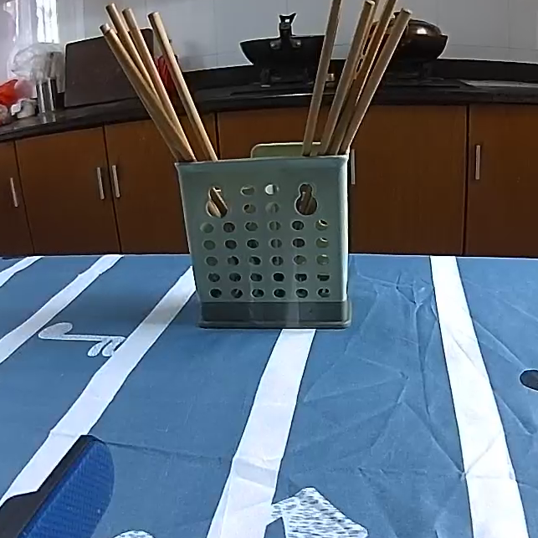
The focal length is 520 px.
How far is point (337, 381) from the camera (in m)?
0.359
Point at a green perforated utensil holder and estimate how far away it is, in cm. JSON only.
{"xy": [271, 260], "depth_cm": 41.2}
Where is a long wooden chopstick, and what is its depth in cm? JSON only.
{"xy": [350, 59], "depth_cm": 32.8}
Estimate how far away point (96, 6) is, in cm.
184.4
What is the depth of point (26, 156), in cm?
153.9
